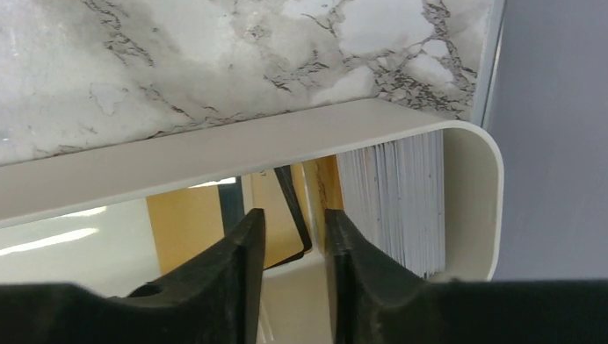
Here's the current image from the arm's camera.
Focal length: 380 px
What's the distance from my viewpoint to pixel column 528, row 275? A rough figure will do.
Around 27 centimeters.
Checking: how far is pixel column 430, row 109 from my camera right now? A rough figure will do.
Pixel column 430, row 109 sits about 24 centimeters away.
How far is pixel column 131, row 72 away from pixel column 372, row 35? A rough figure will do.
Estimated: 13 centimeters.
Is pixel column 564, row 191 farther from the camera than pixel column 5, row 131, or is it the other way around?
It would be pixel column 564, row 191.
